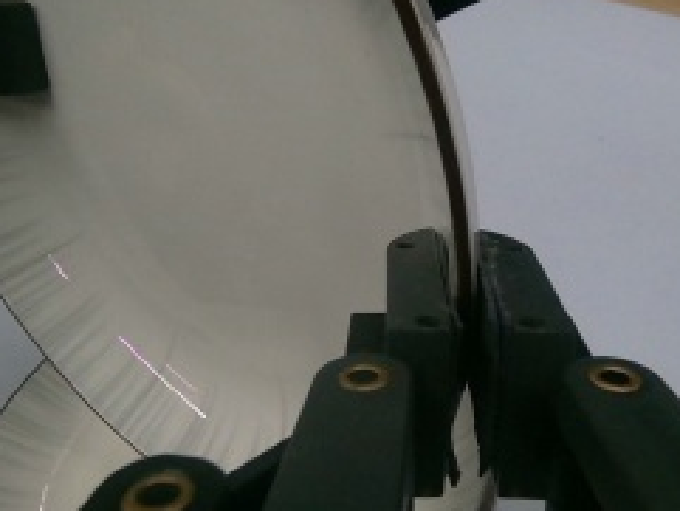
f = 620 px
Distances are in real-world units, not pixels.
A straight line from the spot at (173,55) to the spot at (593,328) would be 18.4 centimetres long.
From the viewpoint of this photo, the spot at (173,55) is 15.2 centimetres away.
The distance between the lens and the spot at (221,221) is 16.8 centimetres.
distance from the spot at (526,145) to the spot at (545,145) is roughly 1.1 centimetres
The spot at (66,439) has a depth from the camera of 23.6 centimetres.
